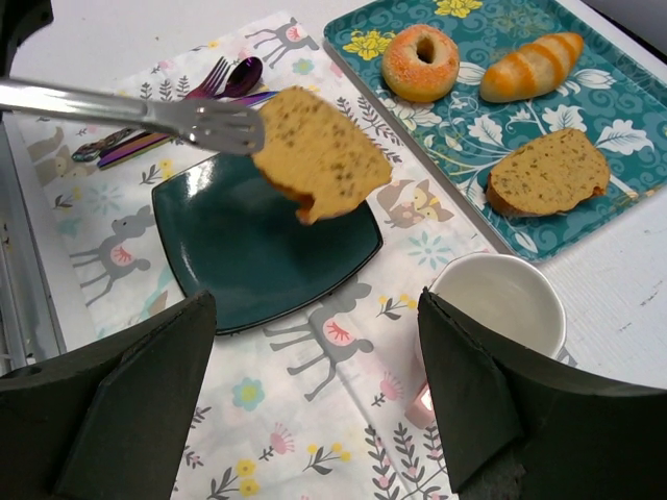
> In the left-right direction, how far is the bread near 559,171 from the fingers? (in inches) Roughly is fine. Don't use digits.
nine inches right
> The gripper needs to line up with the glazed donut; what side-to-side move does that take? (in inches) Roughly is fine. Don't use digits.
four inches right
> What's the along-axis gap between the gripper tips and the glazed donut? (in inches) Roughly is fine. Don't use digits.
fifteen inches
